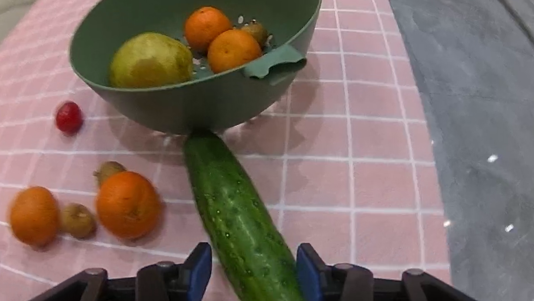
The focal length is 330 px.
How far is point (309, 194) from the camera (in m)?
0.215
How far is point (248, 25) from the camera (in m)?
0.278
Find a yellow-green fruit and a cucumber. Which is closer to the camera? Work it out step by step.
Yellow-green fruit: at (151, 59), depth: about 22.2 cm
Cucumber: at (255, 256), depth: about 16.3 cm
Comparison: 16.3 < 22.2
Closer: cucumber
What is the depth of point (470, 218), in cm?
58.4
